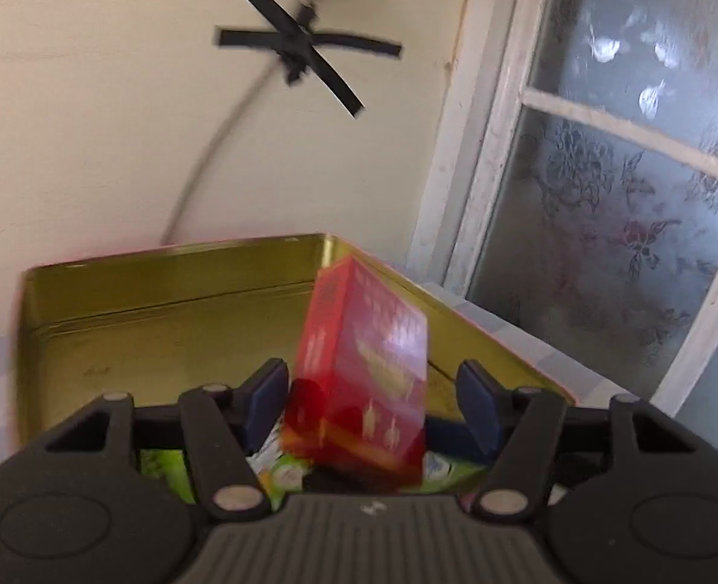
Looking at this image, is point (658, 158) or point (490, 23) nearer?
point (658, 158)

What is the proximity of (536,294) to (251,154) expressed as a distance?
39.5cm

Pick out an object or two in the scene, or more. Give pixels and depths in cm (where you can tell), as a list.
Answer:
- frosted glass door (653, 178)
- wall (100, 117): 28.8 cm

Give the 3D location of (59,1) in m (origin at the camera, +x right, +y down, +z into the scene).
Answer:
(-0.218, -0.202, 0.217)

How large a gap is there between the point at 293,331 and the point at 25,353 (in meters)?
0.23

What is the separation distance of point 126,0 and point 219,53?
0.10 m

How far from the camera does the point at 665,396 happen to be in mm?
402

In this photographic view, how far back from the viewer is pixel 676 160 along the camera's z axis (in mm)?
384

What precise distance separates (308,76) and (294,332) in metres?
0.24

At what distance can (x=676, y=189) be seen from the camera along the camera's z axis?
39.2 cm

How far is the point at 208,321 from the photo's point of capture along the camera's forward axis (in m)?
0.37

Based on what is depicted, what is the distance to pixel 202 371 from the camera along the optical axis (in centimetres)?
31.7

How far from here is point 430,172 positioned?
1.911ft

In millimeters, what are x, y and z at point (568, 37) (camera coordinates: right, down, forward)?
(254, -306, 440)

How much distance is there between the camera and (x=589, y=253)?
49.3 centimetres

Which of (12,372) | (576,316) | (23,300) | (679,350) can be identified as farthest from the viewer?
(576,316)

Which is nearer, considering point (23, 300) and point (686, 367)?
point (23, 300)

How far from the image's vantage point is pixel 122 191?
0.33 m
